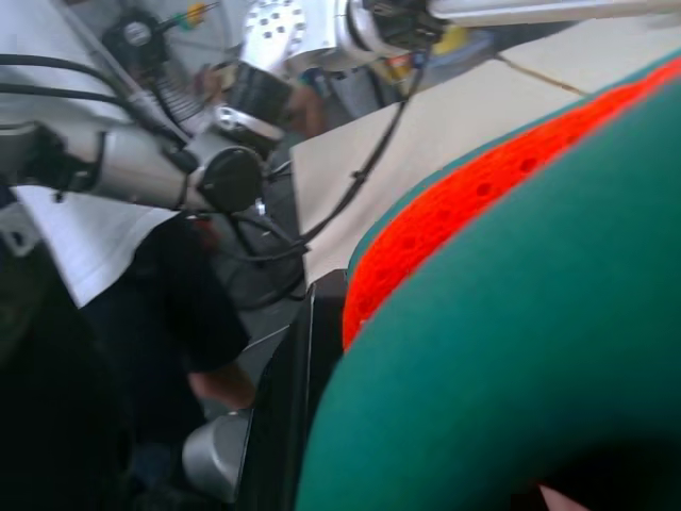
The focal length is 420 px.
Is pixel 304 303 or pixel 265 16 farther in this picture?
pixel 265 16

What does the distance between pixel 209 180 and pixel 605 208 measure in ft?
1.109

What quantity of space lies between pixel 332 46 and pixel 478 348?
33.3cm

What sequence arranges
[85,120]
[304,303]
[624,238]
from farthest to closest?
[85,120] > [304,303] > [624,238]

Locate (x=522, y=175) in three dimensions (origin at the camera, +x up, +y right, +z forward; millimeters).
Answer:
(12, 27, 61)

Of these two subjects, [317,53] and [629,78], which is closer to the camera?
[629,78]

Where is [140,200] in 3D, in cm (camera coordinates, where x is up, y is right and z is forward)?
(4.5, -16.0, 34.5)

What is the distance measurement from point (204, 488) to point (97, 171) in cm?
32.0

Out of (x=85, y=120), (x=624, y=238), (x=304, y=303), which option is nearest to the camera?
(x=624, y=238)

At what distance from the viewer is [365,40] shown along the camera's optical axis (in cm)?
32.1

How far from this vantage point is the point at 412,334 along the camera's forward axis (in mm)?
54

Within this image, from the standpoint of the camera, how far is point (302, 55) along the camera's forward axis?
34.3 centimetres

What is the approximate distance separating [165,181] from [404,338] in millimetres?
329

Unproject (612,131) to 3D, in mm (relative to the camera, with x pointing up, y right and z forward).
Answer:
(15, 34, 51)

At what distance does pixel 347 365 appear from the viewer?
0.200 ft

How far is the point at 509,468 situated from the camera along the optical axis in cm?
5.4

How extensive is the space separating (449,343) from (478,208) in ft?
0.073

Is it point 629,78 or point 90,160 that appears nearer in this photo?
point 629,78

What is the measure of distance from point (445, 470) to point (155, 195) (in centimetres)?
34.0

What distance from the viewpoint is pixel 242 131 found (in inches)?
14.41

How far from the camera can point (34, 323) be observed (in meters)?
0.239

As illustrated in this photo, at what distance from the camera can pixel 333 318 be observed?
0.074 metres

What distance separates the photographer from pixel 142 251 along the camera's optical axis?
648 millimetres
